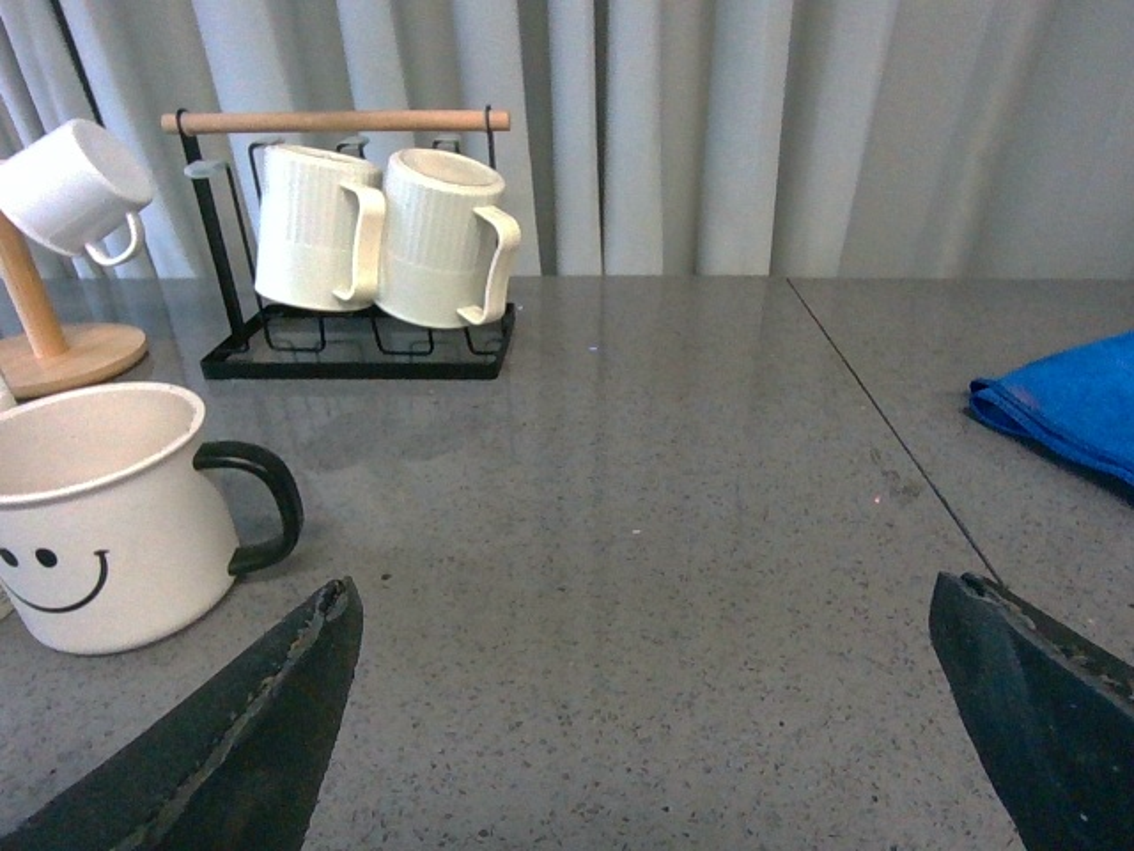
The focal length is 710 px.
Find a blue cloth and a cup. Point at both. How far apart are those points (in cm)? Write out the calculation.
Blue cloth: at (1064, 408), depth ≈ 41.9 cm
Cup: at (107, 515), depth ≈ 25.7 cm
Gap in the image plane ≈ 46.9 cm
Depth gap = 41.9 − 25.7 = 16.2 cm
Total distance = √(gap in the image plane² + depth gap²) = √(46.9² + 16.2²) = 49.6 cm
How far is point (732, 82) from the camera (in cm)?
63.5
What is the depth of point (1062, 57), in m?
0.637
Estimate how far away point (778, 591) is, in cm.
31.9
